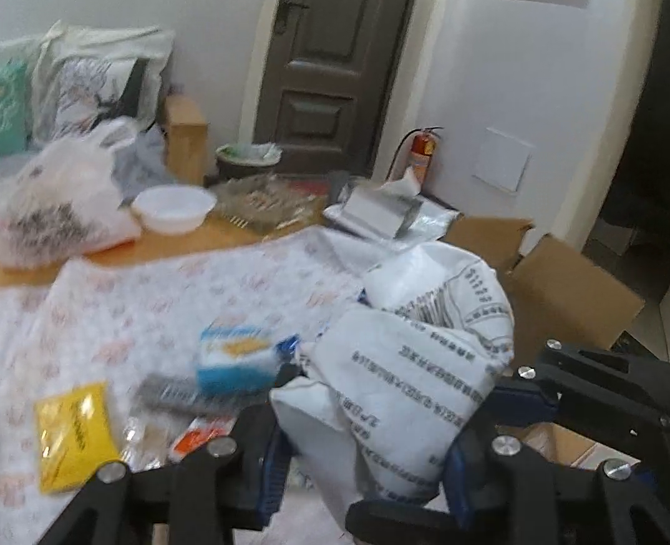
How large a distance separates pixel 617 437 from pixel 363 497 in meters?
0.095

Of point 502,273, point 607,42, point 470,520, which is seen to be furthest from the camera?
point 607,42

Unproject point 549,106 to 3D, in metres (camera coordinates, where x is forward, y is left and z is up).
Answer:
(1.466, -0.996, 0.790)

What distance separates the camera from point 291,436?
0.092 m

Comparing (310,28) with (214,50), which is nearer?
(214,50)

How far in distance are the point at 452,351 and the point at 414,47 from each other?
2389 mm

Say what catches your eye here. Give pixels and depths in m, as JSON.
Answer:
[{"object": "white bowl", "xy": [174, 206], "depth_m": 0.596}, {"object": "cardboard box", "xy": [571, 289], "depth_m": 0.359}, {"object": "plastic shopping bag", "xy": [52, 208], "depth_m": 0.376}, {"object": "table", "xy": [146, 289], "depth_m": 0.438}, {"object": "white printed bag", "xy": [415, 371], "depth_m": 0.089}]

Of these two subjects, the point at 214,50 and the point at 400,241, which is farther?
the point at 214,50

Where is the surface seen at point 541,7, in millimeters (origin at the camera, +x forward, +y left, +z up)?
(1345, -990, 1327)

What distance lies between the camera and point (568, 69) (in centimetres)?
132.9

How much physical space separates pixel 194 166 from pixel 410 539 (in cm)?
115.3

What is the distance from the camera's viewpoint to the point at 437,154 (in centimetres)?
216.8

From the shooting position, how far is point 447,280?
0.110 metres

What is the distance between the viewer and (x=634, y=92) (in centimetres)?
121.9

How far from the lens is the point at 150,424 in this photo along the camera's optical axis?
0.938 feet

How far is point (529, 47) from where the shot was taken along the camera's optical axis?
4.866 ft

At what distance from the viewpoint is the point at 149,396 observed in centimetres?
29.8

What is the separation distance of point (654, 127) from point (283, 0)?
2667 millimetres
